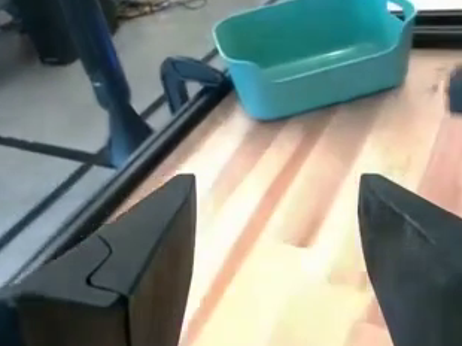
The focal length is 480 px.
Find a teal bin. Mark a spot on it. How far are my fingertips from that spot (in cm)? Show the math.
Where the fingertips would meet: at (283, 199), depth ~ 11.0 cm
Teal bin: at (313, 49), depth ~ 60.2 cm
Forward = object depth - fingertip depth = 60.2 - 11.0 = 49.2 cm
Right of the fingertips ~ 8.3 cm
Down from the fingertips ~ -9.9 cm
Straight-line distance = sqrt(forward**2 + right**2 + down**2) = sqrt(49.2**2 + 8.3**2 + (-9.9)**2) = 50.9 cm
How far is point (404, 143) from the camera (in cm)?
43.4
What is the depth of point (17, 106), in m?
2.942
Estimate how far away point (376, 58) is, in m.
0.481
